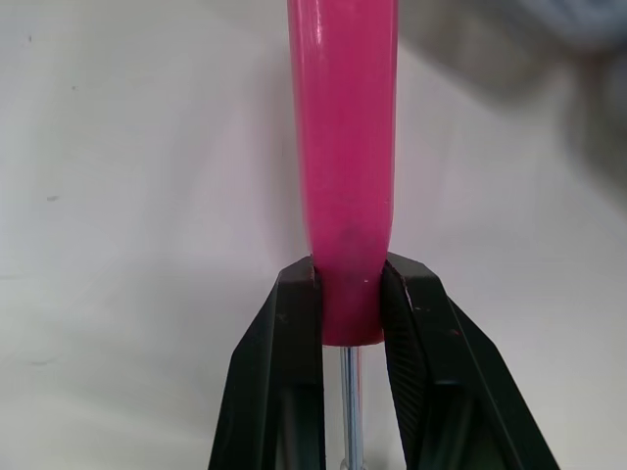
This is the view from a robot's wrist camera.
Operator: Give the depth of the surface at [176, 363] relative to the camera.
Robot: 11.1 cm.
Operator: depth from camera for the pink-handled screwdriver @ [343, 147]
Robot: 7.7 cm.
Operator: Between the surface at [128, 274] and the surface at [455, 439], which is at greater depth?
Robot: The surface at [128, 274].
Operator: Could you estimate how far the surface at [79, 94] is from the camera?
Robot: 9.4 cm.
